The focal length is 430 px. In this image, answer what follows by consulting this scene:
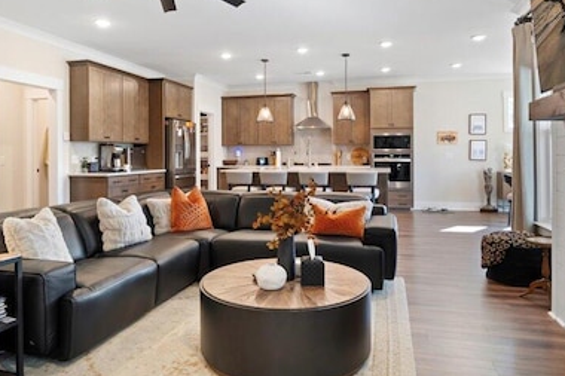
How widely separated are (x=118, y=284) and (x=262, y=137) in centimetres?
710

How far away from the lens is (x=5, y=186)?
707 centimetres

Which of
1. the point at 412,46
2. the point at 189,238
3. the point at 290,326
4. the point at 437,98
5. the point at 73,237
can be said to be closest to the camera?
the point at 290,326

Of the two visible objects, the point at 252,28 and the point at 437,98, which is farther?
the point at 437,98

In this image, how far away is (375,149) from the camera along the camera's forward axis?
9.11 metres

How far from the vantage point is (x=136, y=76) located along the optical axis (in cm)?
710

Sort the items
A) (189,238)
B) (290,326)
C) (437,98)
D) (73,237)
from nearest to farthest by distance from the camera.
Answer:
(290,326) < (73,237) < (189,238) < (437,98)

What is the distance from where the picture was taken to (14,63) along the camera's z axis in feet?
16.8

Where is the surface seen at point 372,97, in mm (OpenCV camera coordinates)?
(1895, -1936, 9006)

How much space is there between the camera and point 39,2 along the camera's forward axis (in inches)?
171

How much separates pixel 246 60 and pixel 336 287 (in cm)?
549

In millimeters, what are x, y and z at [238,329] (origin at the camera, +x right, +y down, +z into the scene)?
(-233, 736, 2348)

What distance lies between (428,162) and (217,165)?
15.2 feet

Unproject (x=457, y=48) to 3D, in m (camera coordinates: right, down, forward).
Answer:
(2.69, -2.17, 6.53)

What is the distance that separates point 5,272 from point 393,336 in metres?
2.40

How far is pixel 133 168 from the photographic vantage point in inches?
296

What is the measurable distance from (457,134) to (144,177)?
6.25m

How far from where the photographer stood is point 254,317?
7.58 ft

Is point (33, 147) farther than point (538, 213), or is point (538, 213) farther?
point (33, 147)

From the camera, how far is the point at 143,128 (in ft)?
24.4

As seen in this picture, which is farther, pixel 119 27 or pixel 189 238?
pixel 119 27

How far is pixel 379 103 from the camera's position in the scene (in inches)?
354

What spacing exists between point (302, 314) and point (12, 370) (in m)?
1.67
